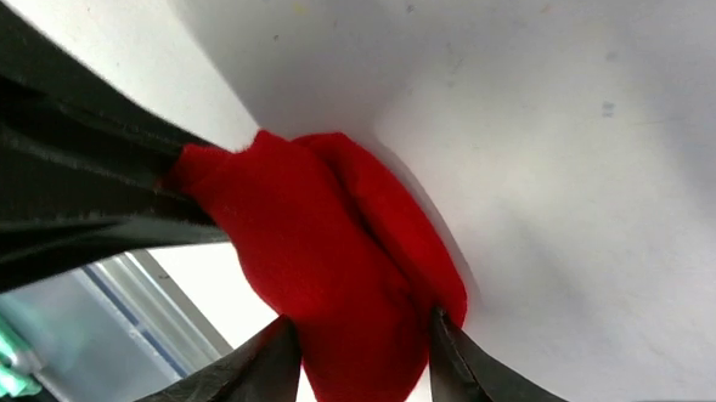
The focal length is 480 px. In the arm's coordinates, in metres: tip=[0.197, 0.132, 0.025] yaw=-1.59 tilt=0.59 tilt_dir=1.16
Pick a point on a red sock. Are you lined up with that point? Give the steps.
Red sock: at (339, 249)
Going straight down, the gripper lands at: (365, 325)
Gap right in the image ≈ -0.002 m
Gap up in the image ≈ 0.034 m
Image right, in the arm's axes = (cos(yaw), sin(yaw)) = (cos(-1.59), sin(-1.59)) = (-0.019, -1.000)
Image up, in the arm's axes = (-sin(yaw), cos(yaw)) = (1.000, -0.019)
Move = gap right × image right + gap up × image up = -0.002 × (-0.019, -1.000) + 0.034 × (1.000, -0.019) = (0.034, 0.001) m
Target = tip + move = (0.197, 0.132) + (0.034, 0.001) = (0.231, 0.133) m
Distance to move = √(0.034² + 0.001²) = 0.034 m
Lined up (within 0.02 m)? 0.034 ≥ 0.02, so no
